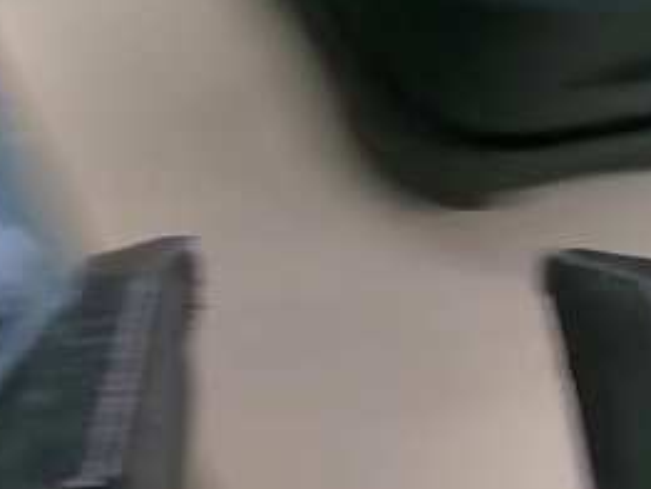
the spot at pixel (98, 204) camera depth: 17.7 centimeters
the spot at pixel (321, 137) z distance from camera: 18.9 centimeters
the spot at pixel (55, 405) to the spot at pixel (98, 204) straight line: 11.0 centimeters
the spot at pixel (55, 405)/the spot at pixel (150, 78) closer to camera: the spot at pixel (55, 405)
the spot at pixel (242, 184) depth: 18.3 centimeters
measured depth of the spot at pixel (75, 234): 17.4 centimeters
